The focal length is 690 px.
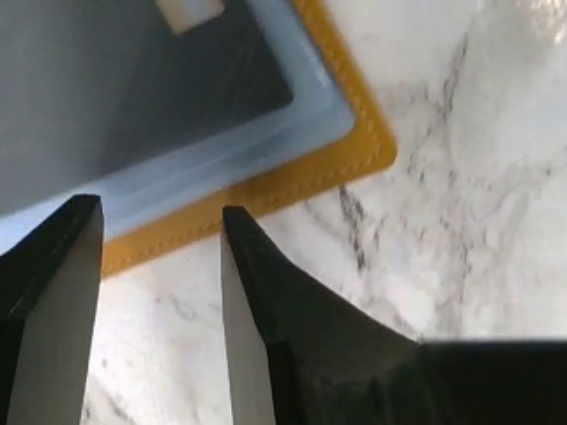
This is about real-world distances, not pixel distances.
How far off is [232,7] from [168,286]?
84 mm

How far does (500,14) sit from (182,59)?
0.207 ft

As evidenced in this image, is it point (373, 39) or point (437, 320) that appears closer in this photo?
point (373, 39)

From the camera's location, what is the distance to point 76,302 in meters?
0.110

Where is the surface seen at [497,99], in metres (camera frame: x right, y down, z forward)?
(0.044, -0.024, 0.150)

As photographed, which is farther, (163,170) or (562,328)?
(562,328)

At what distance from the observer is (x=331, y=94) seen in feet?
0.452

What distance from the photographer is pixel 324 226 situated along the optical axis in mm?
170

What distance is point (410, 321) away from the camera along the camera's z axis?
0.186 metres

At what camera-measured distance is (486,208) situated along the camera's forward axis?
165 mm

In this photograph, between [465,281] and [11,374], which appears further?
[465,281]

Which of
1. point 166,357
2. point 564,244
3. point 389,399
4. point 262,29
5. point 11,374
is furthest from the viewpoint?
point 166,357

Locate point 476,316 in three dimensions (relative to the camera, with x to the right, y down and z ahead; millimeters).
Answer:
(47, 25, 184)

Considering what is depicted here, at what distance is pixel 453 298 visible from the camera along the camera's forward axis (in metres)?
0.181

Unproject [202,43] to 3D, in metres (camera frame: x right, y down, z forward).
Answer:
(-0.016, -0.033, 0.132)

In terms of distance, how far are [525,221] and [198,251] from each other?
0.253 feet

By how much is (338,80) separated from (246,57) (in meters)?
0.020

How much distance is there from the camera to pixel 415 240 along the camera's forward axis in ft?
0.563

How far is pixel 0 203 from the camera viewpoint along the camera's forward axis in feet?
0.515

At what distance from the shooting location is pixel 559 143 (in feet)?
0.508

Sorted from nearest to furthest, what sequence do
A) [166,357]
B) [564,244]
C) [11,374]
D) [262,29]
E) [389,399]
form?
[389,399] < [11,374] < [262,29] < [564,244] < [166,357]

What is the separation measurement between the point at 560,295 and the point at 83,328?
0.384 feet

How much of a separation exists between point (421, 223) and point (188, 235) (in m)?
0.055
